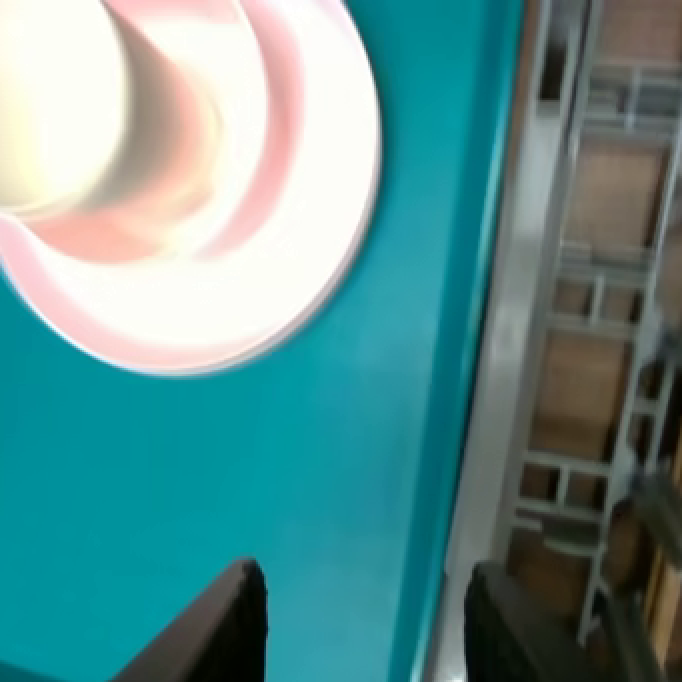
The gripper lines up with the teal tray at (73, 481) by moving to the left.
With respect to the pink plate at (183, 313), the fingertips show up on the right side of the frame.
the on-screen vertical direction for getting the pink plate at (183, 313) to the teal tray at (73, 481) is down
